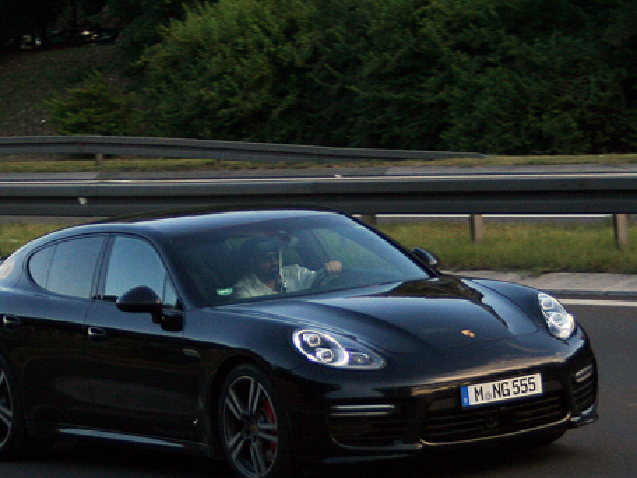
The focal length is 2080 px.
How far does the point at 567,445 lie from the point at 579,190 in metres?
8.20

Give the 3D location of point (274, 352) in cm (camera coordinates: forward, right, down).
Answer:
(1001, -21, 55)

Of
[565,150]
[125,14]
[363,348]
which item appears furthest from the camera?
[125,14]

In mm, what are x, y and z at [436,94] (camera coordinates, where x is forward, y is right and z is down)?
(43278, 2460, -3010)

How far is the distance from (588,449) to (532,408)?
33.3 inches

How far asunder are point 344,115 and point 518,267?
2719cm

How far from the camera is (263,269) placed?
1087cm

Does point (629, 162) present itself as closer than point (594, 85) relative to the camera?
Yes

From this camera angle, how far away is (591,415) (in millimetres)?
10270

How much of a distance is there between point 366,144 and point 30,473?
3346 centimetres

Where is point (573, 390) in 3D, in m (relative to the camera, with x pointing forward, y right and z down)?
(10.12, 1.25, 0.74)

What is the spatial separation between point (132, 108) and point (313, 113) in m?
4.71

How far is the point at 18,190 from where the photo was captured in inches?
993

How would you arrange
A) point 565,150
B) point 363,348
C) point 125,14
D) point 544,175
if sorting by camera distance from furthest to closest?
point 125,14, point 565,150, point 544,175, point 363,348

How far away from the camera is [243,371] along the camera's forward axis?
10163 millimetres

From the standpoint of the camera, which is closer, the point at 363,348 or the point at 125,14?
the point at 363,348

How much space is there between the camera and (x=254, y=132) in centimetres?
4679

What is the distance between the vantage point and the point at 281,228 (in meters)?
11.2

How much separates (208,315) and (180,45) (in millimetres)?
37168

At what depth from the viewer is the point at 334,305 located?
33.9 ft

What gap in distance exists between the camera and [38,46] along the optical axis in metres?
66.8

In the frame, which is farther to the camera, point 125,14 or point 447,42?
point 125,14

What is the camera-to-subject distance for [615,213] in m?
18.7
